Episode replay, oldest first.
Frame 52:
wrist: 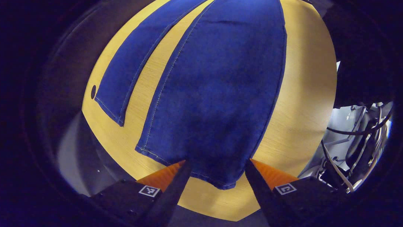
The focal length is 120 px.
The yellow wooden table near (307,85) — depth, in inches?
5.1 inches

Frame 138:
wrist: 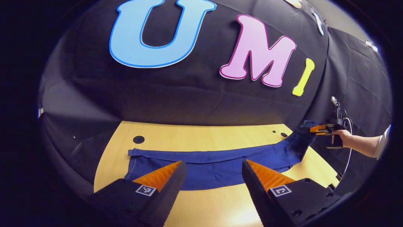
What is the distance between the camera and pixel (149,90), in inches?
16.2 inches

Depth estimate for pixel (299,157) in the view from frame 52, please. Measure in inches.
5.1 inches

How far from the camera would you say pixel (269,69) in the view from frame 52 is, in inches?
5.6 inches

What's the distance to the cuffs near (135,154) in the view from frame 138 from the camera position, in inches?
14.3 inches

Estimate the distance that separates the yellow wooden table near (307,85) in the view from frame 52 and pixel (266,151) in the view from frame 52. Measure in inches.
5.5 inches

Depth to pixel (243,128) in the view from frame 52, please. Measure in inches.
5.9 inches

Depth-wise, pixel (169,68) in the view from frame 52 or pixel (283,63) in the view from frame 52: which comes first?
pixel (283,63) in the view from frame 52

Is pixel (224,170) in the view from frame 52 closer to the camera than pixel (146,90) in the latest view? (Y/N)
Y

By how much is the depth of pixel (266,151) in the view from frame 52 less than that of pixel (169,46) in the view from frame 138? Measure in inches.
5.8 inches

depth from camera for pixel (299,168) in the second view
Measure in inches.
14.8 inches

